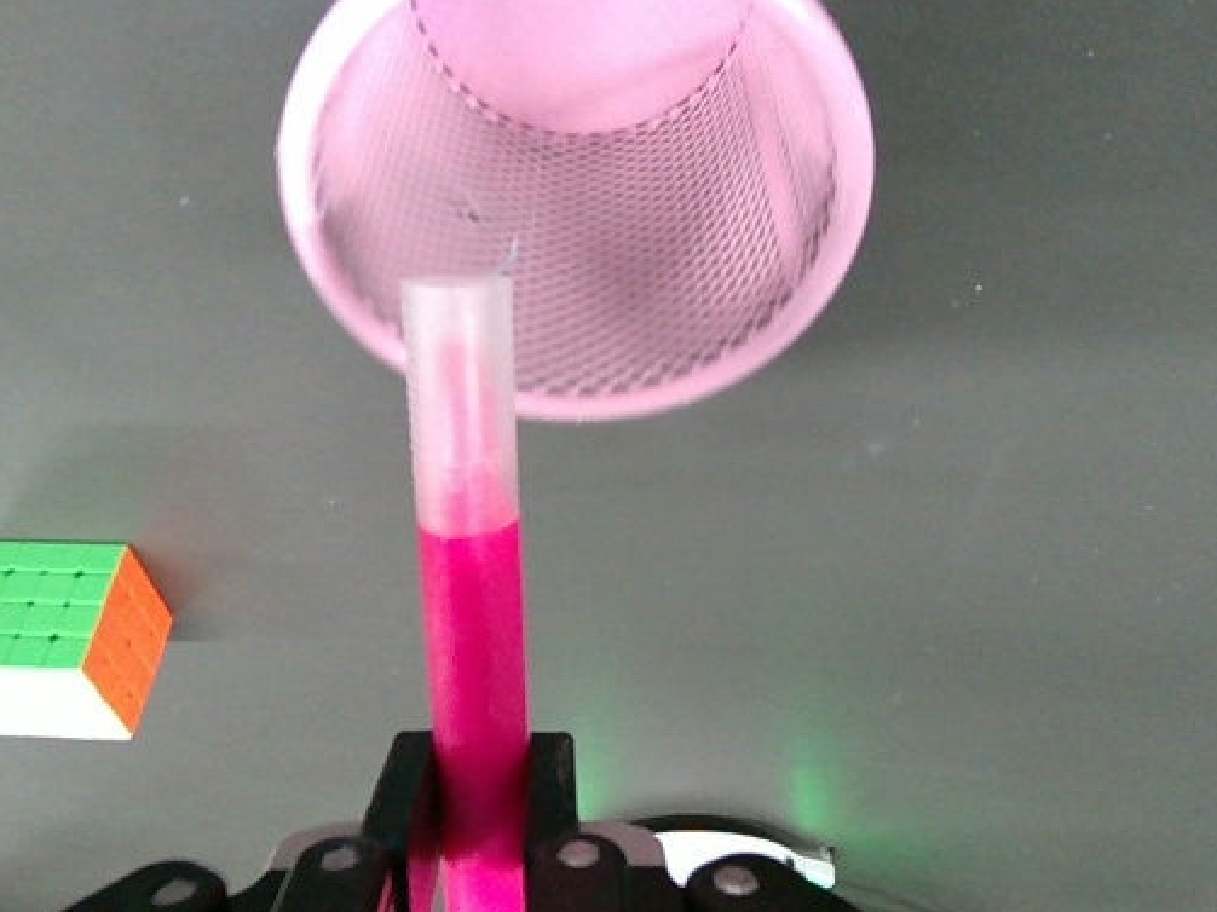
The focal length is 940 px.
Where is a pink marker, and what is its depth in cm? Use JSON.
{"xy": [470, 680], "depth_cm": 13.8}
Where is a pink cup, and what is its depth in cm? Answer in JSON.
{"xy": [589, 134], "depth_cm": 23.3}
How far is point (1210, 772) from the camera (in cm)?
50.3
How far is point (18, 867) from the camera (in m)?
0.736
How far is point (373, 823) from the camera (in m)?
0.129
